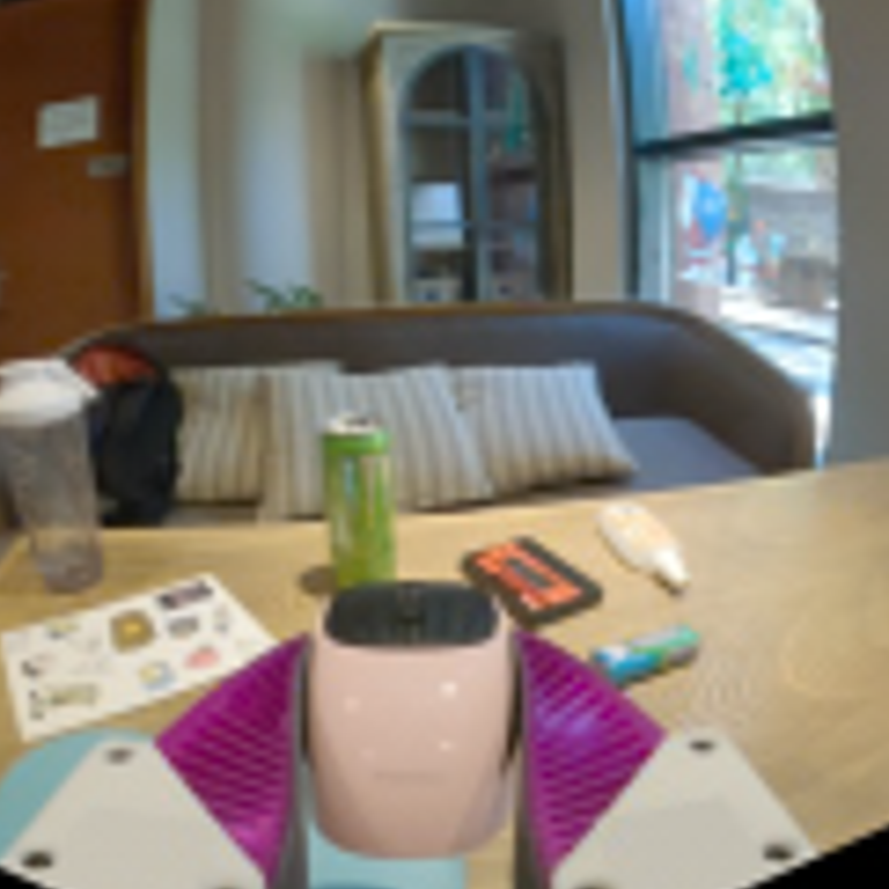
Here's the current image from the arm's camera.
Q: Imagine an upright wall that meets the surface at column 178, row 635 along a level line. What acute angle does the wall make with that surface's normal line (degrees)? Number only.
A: 1
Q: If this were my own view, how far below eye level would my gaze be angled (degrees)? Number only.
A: 20
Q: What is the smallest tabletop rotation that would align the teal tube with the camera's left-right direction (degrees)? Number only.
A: 20
